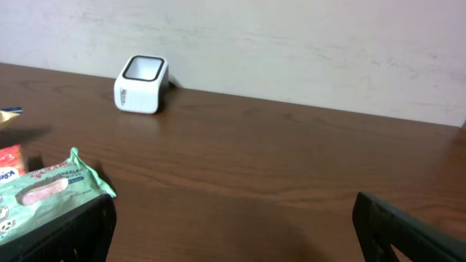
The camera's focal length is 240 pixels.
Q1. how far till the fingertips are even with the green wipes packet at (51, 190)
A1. approx. 0.128 m

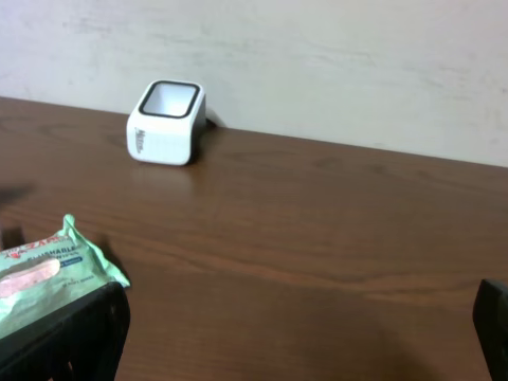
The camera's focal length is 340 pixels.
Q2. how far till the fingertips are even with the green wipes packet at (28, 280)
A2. approx. 0.124 m

